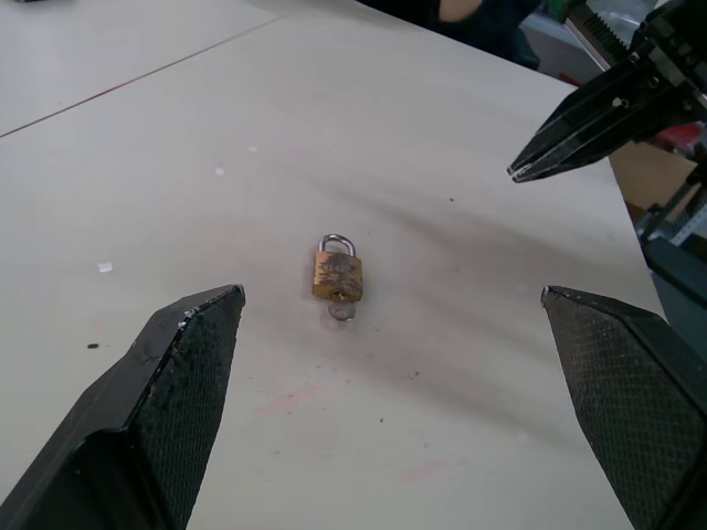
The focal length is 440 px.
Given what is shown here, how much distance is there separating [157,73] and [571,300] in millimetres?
304

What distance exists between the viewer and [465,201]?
0.29 meters

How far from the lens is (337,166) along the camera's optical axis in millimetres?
277

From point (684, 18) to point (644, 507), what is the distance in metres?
0.20

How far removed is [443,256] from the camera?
24.0cm

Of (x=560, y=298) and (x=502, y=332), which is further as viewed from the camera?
(x=502, y=332)

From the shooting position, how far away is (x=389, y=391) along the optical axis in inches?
6.70

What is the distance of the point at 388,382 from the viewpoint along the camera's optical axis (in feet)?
0.57

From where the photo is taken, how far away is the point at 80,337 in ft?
0.49

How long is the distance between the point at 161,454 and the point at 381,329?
5.33 inches

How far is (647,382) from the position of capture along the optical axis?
6.7 cm

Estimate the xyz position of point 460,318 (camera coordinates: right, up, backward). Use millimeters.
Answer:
(51, -25, -208)

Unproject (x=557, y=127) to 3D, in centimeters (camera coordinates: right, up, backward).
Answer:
(8.7, 6.0, -18.5)

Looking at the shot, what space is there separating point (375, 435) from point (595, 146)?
0.14 meters

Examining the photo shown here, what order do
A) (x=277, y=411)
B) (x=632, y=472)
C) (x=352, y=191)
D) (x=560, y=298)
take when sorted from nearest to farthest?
(x=632, y=472) → (x=560, y=298) → (x=277, y=411) → (x=352, y=191)

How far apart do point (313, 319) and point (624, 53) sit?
17.3cm

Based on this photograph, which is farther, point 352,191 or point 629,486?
point 352,191

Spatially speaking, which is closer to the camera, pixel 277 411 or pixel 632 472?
pixel 632 472

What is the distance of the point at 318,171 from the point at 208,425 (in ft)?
0.68

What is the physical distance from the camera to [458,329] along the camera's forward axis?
20.3cm

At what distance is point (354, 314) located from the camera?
0.19m

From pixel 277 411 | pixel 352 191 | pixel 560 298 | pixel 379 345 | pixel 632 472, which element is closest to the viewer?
pixel 632 472

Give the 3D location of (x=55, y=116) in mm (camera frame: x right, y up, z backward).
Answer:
(-158, 80, -228)
